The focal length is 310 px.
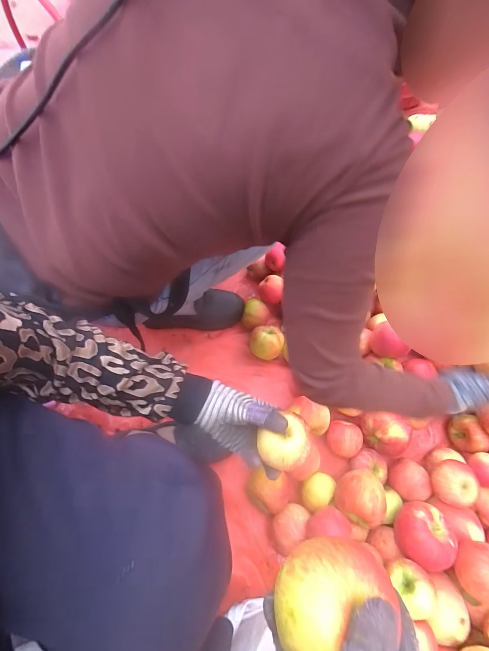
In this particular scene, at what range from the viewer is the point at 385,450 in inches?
22.17

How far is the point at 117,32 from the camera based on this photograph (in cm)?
27.2

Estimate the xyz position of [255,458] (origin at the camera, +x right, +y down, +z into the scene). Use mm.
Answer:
(16, 176, 421)

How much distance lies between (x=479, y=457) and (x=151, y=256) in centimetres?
64.8

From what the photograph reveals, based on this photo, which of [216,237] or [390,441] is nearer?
[216,237]

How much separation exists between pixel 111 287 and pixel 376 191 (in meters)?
0.318

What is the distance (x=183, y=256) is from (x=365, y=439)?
49.3 centimetres

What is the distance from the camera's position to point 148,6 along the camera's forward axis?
0.251 meters

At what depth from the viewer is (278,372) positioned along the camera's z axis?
678 mm

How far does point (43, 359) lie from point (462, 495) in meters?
0.630

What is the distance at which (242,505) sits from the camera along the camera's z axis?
590 millimetres

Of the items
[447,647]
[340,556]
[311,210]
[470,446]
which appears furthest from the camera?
[470,446]

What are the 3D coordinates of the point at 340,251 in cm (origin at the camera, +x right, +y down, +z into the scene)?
(8.4, -6.5, 26.7)

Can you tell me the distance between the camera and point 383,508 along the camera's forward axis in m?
0.488

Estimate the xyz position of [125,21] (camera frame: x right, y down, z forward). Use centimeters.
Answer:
(-10.2, -26.3, 26.3)

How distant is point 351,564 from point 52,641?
0.602 ft

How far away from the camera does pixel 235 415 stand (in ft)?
1.293

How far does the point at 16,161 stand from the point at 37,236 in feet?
0.276

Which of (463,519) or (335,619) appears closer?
(335,619)

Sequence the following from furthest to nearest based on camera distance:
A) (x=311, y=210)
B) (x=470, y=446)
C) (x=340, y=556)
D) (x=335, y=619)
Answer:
(x=470, y=446) > (x=311, y=210) > (x=340, y=556) > (x=335, y=619)

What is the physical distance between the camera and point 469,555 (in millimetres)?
454

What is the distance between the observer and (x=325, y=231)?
260mm
